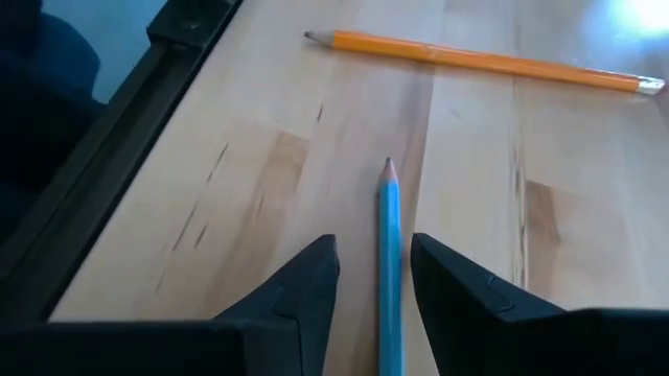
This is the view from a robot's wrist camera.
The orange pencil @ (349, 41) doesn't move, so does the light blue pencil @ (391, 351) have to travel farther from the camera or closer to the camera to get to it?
Farther.
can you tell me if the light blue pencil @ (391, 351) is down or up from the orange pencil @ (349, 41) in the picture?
Down.
